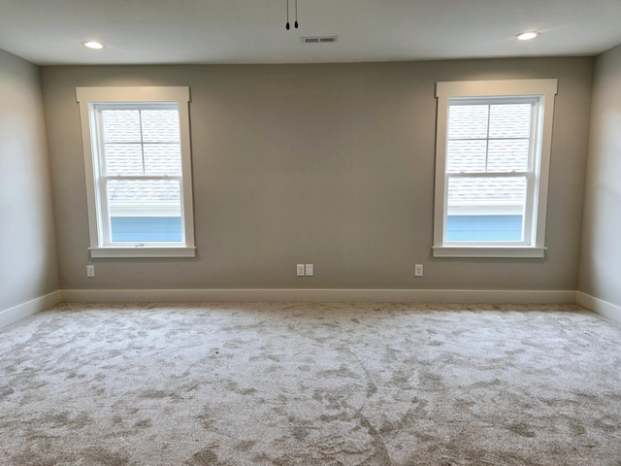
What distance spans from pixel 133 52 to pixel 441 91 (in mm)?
3055

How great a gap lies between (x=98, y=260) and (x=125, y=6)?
8.34 ft

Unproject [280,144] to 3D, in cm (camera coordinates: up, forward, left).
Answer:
(96, 337, 32)

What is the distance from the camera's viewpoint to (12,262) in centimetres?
299

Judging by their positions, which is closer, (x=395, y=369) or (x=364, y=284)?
(x=395, y=369)

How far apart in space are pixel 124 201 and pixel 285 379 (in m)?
2.76

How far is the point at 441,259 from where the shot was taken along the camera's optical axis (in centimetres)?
344

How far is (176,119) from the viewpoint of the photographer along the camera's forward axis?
3.40m

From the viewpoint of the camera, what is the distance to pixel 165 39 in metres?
2.71

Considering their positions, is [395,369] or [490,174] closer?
[395,369]

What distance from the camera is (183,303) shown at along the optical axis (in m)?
3.48

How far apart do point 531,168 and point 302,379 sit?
3.17 m

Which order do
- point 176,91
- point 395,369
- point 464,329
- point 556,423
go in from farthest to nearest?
point 176,91, point 464,329, point 395,369, point 556,423

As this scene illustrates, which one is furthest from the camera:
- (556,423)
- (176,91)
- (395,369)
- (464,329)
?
(176,91)

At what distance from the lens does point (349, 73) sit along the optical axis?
3.27 m

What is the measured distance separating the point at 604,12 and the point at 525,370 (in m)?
2.66

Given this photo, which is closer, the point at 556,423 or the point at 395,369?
the point at 556,423

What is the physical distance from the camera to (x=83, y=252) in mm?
3496

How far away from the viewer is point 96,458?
141 cm

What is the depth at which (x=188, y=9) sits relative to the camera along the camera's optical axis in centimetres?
227

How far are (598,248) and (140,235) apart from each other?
4.83m

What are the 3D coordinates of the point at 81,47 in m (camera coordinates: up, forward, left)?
(1.68, 2.83, 2.07)

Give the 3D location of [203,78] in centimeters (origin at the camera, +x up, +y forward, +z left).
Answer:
(163, 330, 113)
